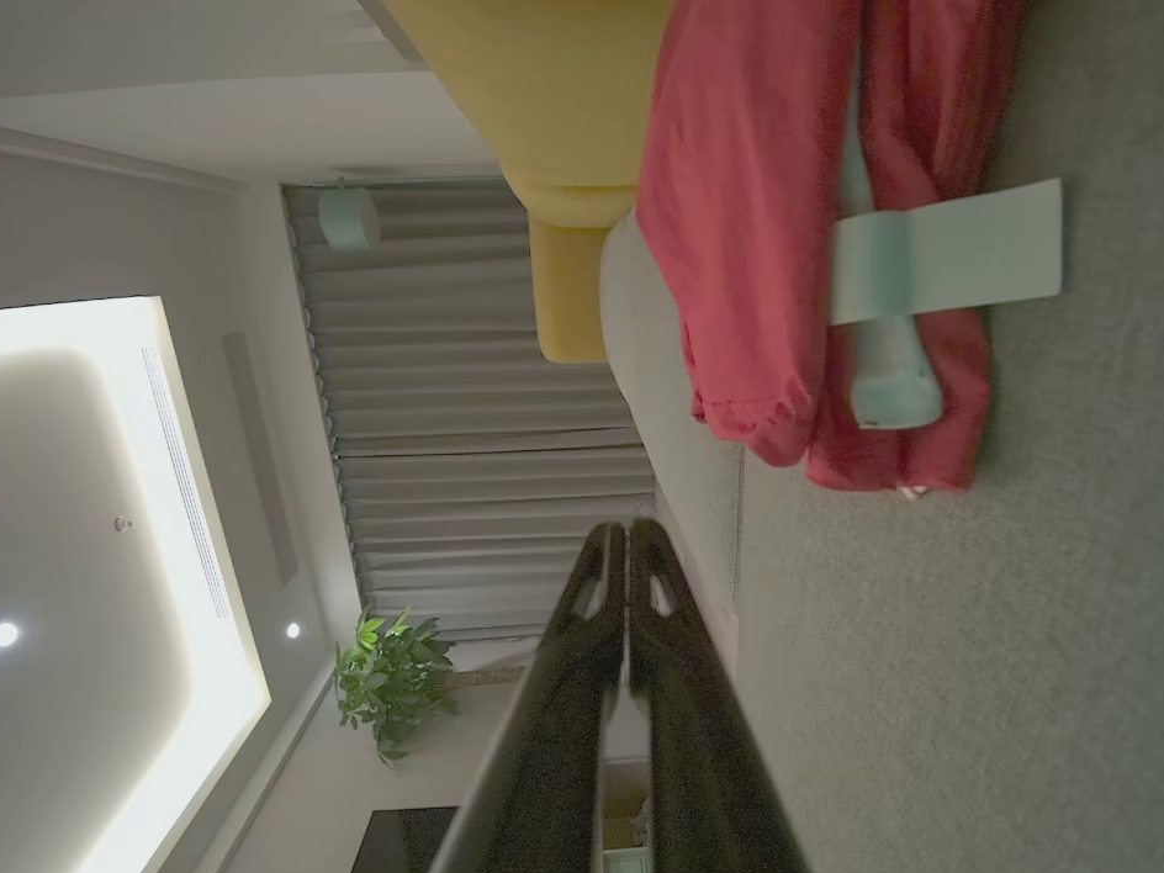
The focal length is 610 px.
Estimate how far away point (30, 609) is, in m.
2.097
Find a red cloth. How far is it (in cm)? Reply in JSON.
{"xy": [737, 186], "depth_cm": 17.5}
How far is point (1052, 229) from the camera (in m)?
0.128
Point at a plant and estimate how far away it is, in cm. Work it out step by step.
Pixel: (392, 667)
Edge pixels: (340, 690), (442, 682)
Span in pixels = sqrt((442 - 340)^2 + (690 - 682)^2) = 102 px
Physical span: about 56.0 cm
Distance from the camera = focal length * physical span / span in pixels = 610 * 56.0 / 102 = 334.9 cm
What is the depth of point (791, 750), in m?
0.316
